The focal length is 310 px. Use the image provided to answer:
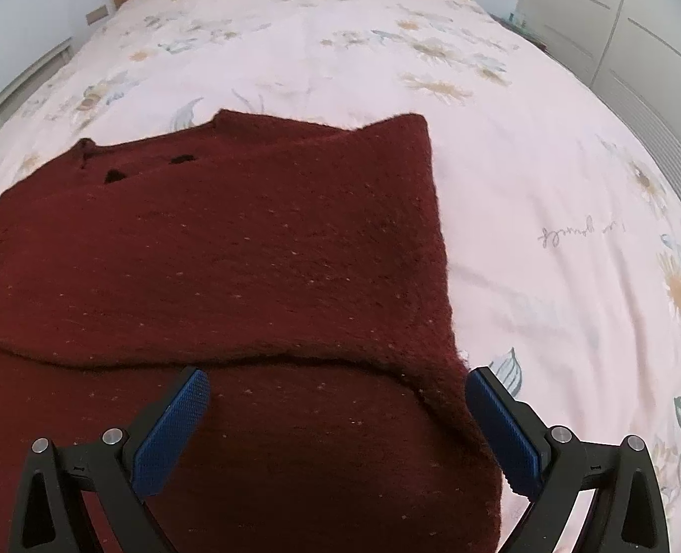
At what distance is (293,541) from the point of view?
0.094 m

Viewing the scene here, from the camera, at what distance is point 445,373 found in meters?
0.128

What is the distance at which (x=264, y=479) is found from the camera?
0.109 meters

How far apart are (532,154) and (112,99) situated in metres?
0.541

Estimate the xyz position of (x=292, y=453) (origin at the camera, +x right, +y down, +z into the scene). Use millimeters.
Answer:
(-21, 76, 116)

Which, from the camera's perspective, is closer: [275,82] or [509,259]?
[509,259]

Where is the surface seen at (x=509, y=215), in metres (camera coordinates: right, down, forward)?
(0.122, -0.045, 0.196)

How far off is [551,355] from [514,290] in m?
0.047

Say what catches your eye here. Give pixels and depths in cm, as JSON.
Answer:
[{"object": "pale pink floral bedspread", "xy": [544, 187], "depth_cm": 21.3}]

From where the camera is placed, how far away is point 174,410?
8.0 cm

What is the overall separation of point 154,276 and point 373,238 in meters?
0.128

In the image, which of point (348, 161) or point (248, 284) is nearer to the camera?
point (248, 284)

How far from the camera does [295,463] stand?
0.114 meters

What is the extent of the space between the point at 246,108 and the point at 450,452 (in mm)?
310

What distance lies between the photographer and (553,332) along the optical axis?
0.154m

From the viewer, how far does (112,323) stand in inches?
5.56

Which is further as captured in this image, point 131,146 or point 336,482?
point 131,146

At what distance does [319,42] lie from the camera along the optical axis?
1.183ft
